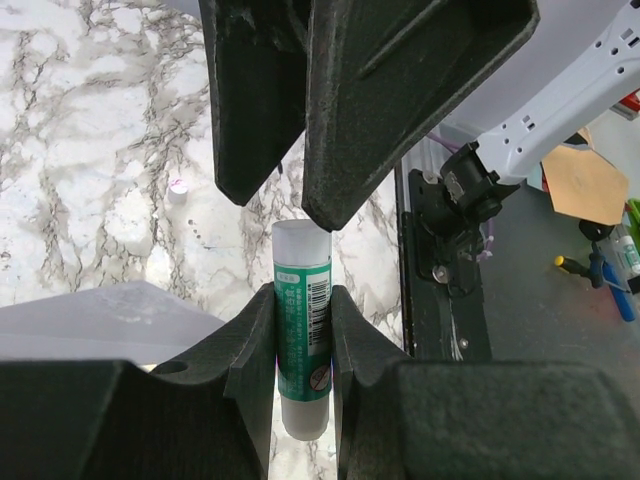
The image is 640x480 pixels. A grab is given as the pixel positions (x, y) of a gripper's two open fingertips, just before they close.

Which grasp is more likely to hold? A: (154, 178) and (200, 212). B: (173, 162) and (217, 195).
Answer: A

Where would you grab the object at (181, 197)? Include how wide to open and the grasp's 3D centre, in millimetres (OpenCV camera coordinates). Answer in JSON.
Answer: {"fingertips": [[158, 191], [195, 198]], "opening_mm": 41, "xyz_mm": [-165, -56, 442]}

